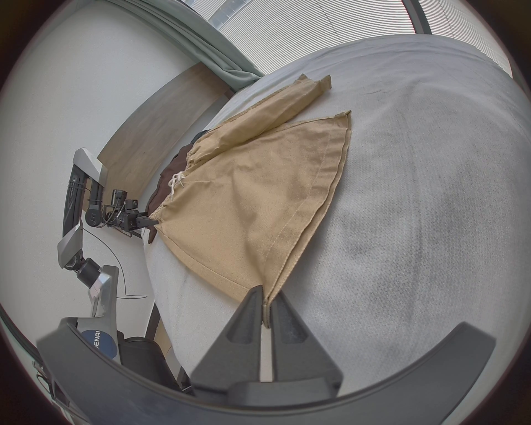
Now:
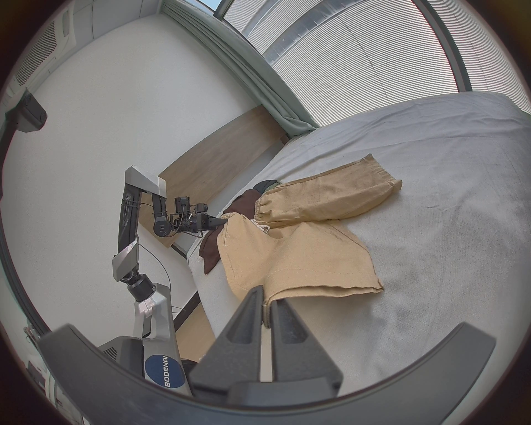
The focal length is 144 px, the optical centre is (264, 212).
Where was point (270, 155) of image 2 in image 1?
[214, 112]
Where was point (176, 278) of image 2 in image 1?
[141, 263]
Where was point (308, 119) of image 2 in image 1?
[251, 69]
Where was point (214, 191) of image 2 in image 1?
[157, 160]
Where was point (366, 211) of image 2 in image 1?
[291, 118]
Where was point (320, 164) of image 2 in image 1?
[254, 101]
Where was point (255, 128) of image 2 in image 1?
[194, 87]
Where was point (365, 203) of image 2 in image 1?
[287, 108]
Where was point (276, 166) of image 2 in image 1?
[215, 118]
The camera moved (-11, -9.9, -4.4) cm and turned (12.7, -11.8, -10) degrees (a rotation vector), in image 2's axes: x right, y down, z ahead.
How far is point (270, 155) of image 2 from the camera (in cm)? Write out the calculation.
In image 1: (214, 112)
Lens distortion: too large to triangulate
Estimated depth ≈ 130.0 cm
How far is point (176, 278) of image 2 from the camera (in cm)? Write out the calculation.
In image 1: (141, 263)
Lens distortion: too large to triangulate
Estimated depth ≈ 94.8 cm
